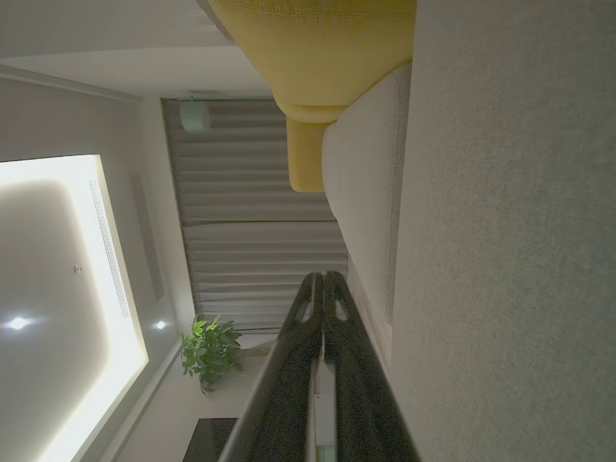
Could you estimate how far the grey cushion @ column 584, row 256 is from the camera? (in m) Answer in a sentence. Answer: The camera sees the grey cushion @ column 584, row 256 at a depth of 0.13 m.
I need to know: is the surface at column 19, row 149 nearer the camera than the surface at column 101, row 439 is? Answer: Yes
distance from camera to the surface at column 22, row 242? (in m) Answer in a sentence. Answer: The scene depth at the surface at column 22, row 242 is 2.23 m.
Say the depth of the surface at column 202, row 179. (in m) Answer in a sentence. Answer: Seen from the camera, the surface at column 202, row 179 lies at a depth of 3.91 m.
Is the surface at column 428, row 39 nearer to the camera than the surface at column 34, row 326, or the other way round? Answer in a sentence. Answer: Of the two, the surface at column 34, row 326 and the surface at column 428, row 39, the one nearest the camera is the surface at column 428, row 39.
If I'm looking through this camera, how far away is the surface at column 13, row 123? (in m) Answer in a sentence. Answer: Looking through the camera, the surface at column 13, row 123 is about 2.17 m away.
